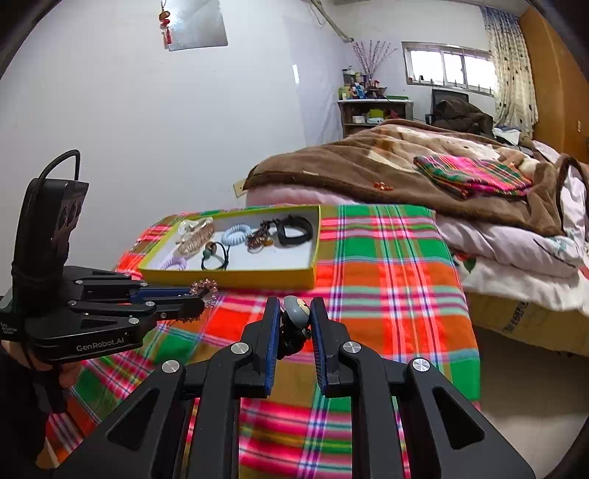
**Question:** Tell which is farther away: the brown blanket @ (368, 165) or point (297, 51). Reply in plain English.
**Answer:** Comparing how far the brown blanket @ (368, 165) and point (297, 51) are from the camera, the farther is point (297, 51).

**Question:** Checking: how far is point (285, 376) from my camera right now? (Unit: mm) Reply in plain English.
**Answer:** The distance between the camera and point (285, 376) comes out to 177 mm.

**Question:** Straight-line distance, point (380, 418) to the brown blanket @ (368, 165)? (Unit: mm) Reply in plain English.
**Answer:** distance from point (380, 418) to the brown blanket @ (368, 165) is roughly 652 mm

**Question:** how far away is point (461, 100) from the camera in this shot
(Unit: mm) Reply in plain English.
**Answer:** The depth of point (461, 100) is 1374 mm.

